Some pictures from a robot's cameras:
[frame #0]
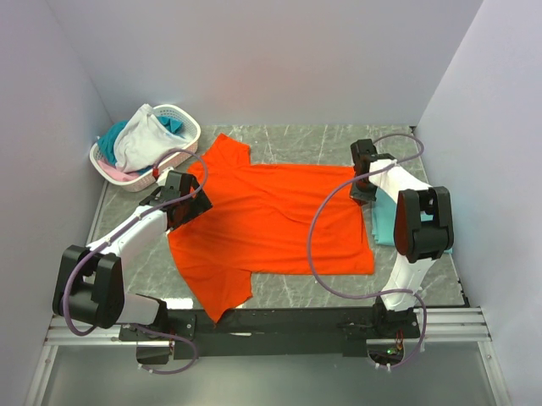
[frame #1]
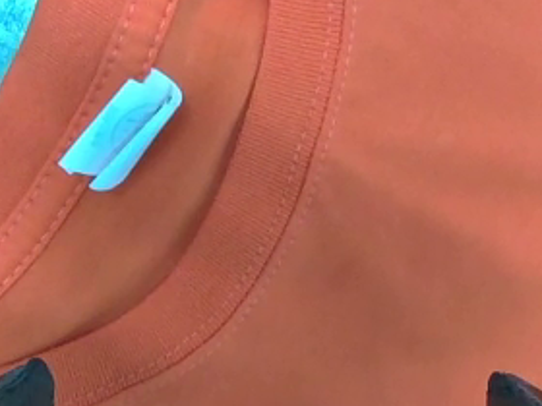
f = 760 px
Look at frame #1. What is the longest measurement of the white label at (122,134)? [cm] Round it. Approx. 3 centimetres.
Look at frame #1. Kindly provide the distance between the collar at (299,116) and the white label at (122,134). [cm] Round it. Approx. 5 centimetres.
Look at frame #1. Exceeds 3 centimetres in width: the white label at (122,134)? No.
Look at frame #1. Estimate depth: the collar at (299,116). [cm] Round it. Approx. 20 centimetres.
